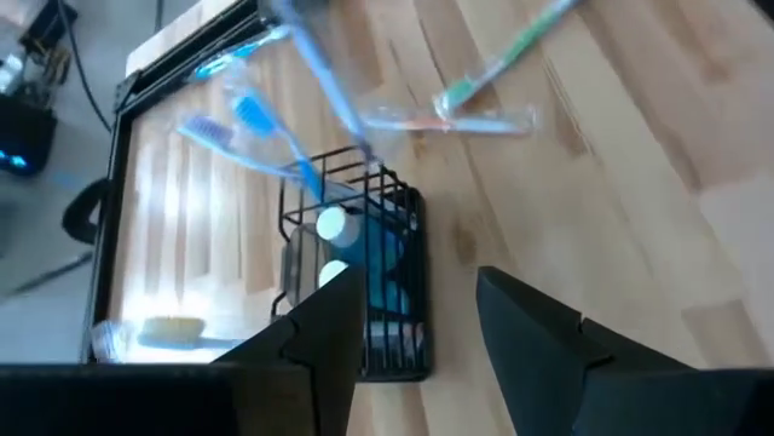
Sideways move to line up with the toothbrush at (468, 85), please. 0.059 m to the right.
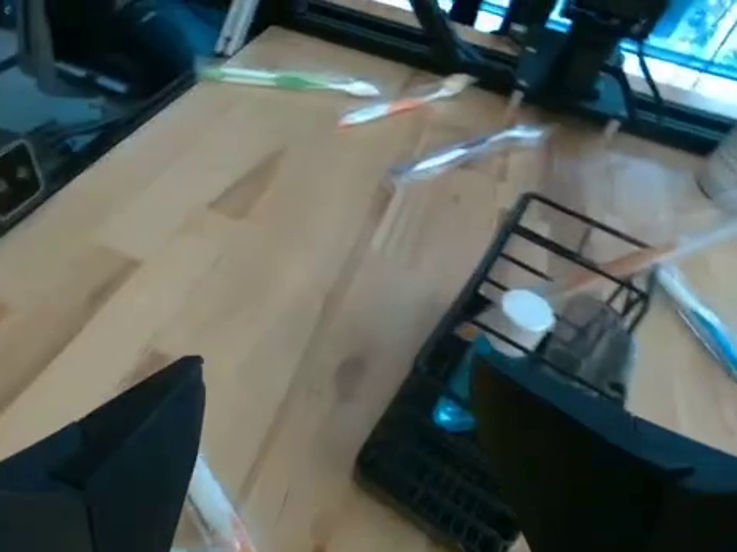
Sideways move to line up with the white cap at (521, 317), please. 0.082 m to the right.
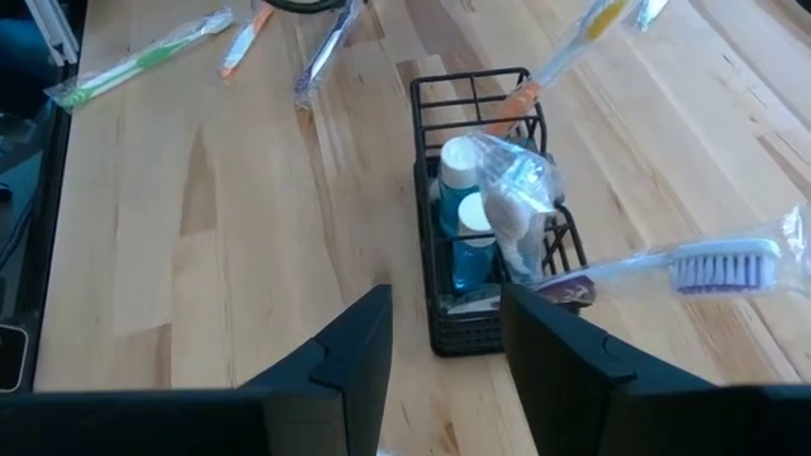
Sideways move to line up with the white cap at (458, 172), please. 0.013 m to the right.
